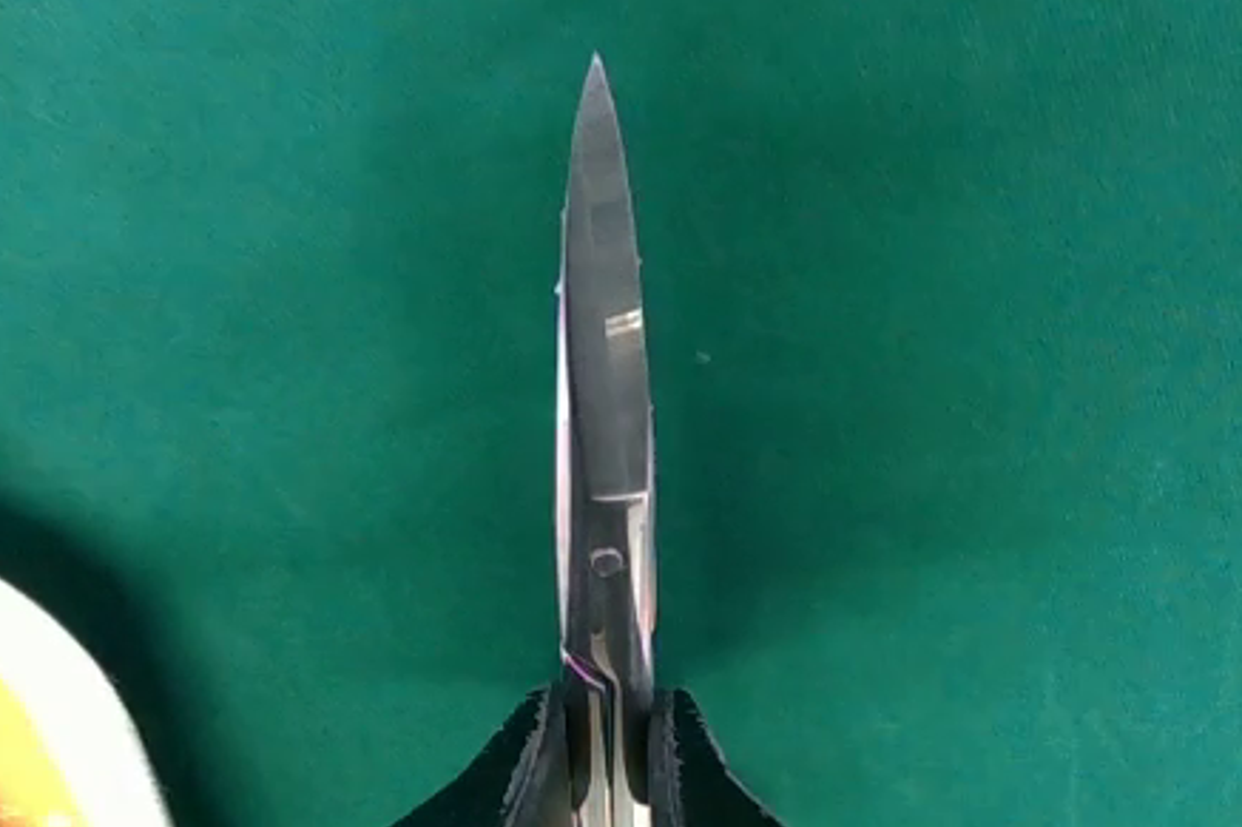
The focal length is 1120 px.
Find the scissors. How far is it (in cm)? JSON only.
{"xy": [601, 368], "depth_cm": 11.9}
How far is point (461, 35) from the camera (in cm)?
10.5
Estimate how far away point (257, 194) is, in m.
0.112
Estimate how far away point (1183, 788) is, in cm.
18.0
